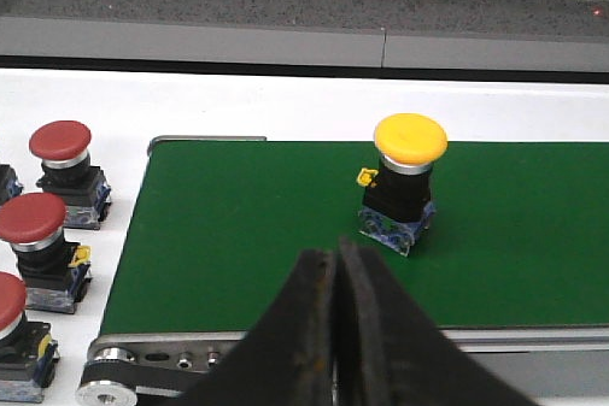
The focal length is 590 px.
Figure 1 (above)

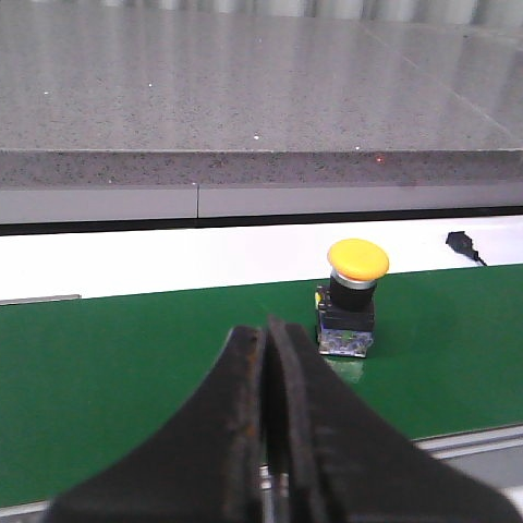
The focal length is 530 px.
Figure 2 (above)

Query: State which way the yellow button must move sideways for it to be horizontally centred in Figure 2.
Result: Left
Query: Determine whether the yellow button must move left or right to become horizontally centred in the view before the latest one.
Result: Left
